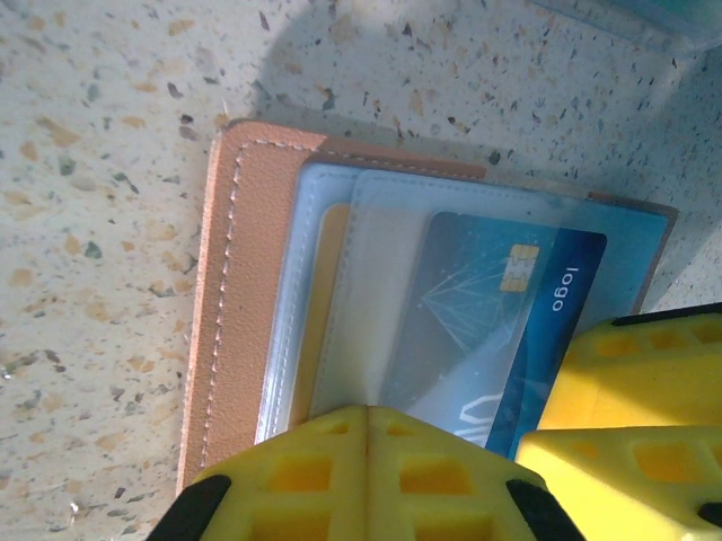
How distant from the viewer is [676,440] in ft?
0.284

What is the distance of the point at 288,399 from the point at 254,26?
65 millimetres

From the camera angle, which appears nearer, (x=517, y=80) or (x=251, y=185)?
(x=251, y=185)

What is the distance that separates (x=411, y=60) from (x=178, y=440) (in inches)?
3.29

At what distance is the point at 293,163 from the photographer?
73 millimetres

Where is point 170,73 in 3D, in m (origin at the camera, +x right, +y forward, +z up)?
(-0.027, 0.062, 0.028)

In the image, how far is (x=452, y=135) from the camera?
94 mm

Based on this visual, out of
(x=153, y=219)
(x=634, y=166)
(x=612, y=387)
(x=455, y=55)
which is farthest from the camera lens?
(x=634, y=166)

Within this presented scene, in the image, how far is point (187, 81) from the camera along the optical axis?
0.207 feet

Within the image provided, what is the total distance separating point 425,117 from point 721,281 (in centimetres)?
22.1

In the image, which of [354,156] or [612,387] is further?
[612,387]

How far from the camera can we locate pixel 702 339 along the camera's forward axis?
0.115 metres

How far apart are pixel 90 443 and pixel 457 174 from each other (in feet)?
0.283

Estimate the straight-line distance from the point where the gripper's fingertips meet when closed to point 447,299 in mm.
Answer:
33

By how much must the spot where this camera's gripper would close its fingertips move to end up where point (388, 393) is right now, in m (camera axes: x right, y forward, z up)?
(0.005, 0.003, 0.007)

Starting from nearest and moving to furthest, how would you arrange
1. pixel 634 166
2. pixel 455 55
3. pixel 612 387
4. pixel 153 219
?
pixel 153 219 → pixel 455 55 → pixel 612 387 → pixel 634 166

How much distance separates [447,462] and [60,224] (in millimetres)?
68

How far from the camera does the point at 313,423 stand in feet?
0.266

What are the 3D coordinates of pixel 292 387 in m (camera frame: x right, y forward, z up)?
(-0.013, 0.085, -0.023)

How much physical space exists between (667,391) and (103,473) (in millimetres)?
128

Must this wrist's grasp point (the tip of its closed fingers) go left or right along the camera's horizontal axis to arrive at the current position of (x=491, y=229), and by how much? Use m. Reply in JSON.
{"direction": "right", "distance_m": 0.027}

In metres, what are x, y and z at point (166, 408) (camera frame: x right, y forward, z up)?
(-0.035, 0.078, -0.025)

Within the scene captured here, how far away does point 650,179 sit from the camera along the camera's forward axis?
0.147m

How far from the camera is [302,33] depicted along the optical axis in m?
0.070

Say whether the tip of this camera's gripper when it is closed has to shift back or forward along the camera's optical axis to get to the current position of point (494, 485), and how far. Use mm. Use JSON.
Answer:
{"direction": "back", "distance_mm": 31}

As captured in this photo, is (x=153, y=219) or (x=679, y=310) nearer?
(x=153, y=219)

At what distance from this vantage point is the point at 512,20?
9.2 cm
